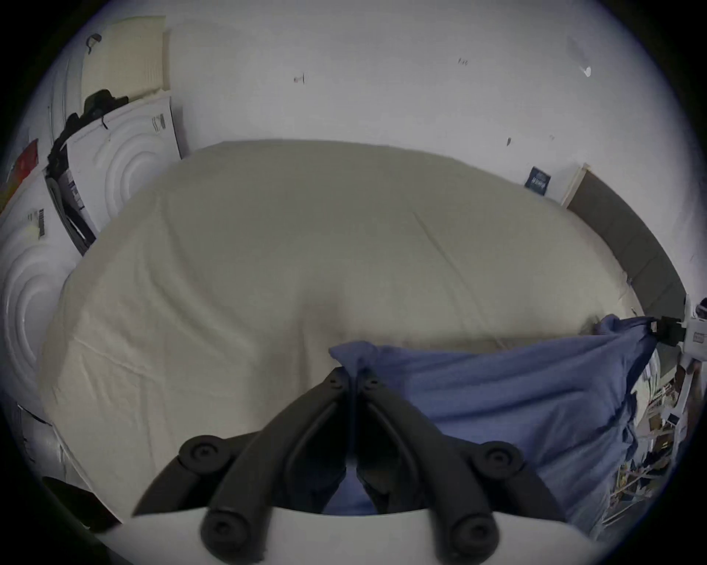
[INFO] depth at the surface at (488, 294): 10.0 in
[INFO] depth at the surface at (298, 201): 13.7 in
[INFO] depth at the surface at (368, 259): 10.6 in
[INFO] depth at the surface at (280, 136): 29.5 in
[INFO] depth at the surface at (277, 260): 10.0 in
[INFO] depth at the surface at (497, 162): 30.0 in
